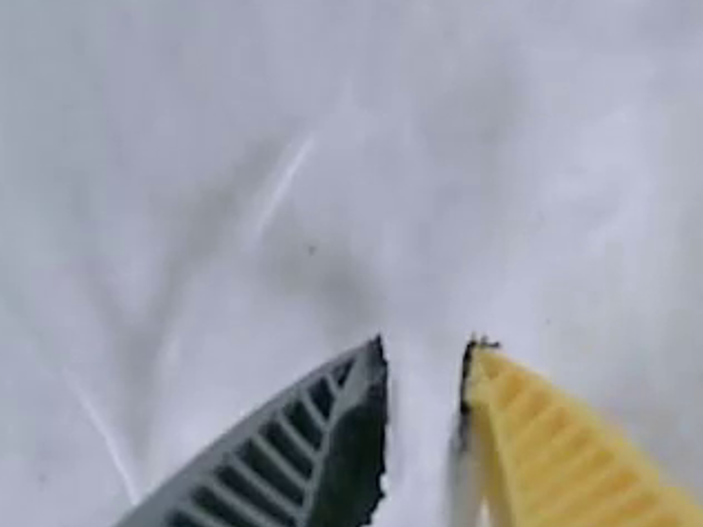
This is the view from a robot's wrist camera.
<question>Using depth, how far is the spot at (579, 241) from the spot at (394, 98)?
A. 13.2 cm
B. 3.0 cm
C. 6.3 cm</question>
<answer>B</answer>
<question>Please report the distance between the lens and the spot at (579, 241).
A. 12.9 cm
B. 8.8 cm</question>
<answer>A</answer>
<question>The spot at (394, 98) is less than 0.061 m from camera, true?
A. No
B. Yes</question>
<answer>A</answer>
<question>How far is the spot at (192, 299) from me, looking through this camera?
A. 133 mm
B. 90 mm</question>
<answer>A</answer>
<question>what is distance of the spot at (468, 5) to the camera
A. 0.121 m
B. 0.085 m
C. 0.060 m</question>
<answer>A</answer>
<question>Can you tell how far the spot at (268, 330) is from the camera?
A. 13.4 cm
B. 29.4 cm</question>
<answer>A</answer>
